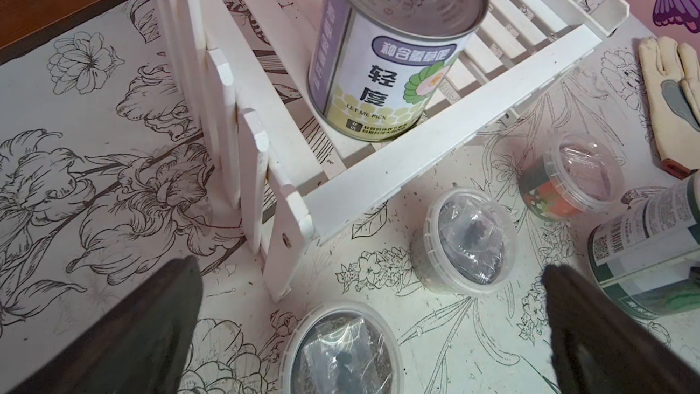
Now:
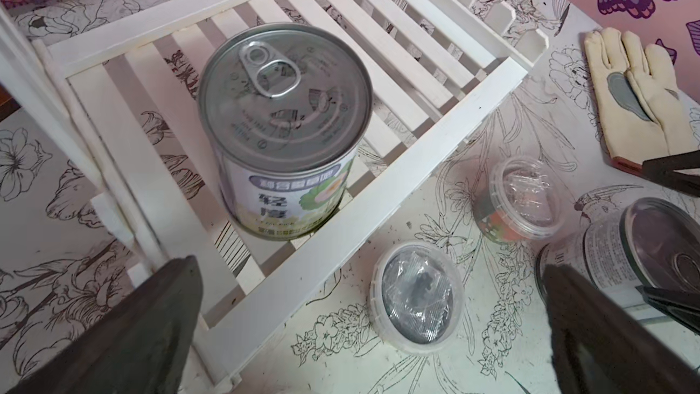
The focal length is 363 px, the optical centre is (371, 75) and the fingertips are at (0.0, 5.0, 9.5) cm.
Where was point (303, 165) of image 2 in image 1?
[427, 35]
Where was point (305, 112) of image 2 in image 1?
out of view
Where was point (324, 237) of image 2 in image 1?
[407, 143]
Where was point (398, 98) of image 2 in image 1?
[473, 43]
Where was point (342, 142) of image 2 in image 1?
[459, 26]
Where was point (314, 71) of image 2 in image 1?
out of view
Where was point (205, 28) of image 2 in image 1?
out of view
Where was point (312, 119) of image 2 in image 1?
[432, 2]
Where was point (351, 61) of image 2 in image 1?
out of view
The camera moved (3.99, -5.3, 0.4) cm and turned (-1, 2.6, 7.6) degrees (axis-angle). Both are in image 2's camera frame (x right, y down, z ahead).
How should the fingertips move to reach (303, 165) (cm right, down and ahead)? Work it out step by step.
Match in image 1: (427, 35)
Lens distortion: small
With the camera's turn undone = (427, 35) rotated by (1, -2.6, -7.6) degrees = (404, 23)
Disparity in y = 23 − 165 = -142 px
Pixels from centre = 23 − 75 = -52 px
Depth = (focal length × move down − pixels from centre × move ahead) / disparity = (363 × (-5.3) − (-52) × 0.4) / (-142) = (-1923.9 − (-20.8)) / (-142) = -1903.1 / (-142) = 13.4 cm
Right of the camera ≈ -2.5 cm
Down from the camera ≈ 3.1 cm
Offset = (right, down, depth) − fingertips = (-2.5, 3.1, 13.4) − (0.0, 5.0, 9.5) = (-2.5, -1.9, 3.9) cm
Between the fingers? no
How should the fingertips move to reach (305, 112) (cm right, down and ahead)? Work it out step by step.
Match in image 1: out of view, so can't triangulate
Depth ≈ 15.6 cm
Right of the camera = (x − centre x) × depth / focal length = (305 − 371) × 15.6 / 363 = -2.8 cm
Down from the camera = (y − centre y) × depth / focal length = (112 − 75) × 15.6 / 363 = 1.6 cm
Offset = (right, down, depth) − fingertips = (-2.8, 1.6, 15.6) − (0.0, 5.0, 9.5) = (-2.8, -3.4, 6.1) cm
Between the fingers? no
